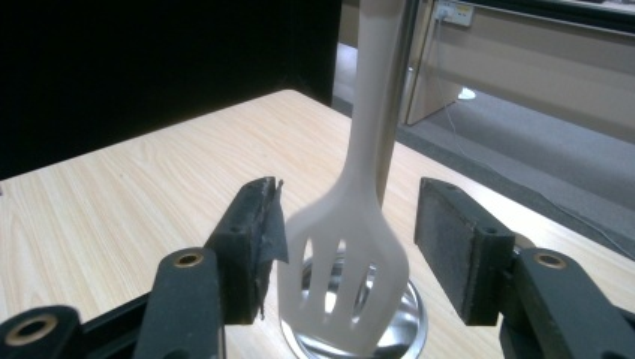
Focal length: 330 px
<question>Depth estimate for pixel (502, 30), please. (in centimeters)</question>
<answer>143.1 centimeters, roughly.</answer>
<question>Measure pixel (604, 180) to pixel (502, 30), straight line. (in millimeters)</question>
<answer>Looks like 964 millimeters.</answer>
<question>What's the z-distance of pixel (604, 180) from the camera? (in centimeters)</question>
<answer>166.4 centimeters, roughly.</answer>
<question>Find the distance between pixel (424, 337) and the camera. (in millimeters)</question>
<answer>I'd say 307 millimeters.</answer>
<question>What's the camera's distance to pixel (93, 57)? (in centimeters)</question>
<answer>The camera is 73.4 centimeters from pixel (93, 57).</answer>
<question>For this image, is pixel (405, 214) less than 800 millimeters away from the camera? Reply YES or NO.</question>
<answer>YES.</answer>
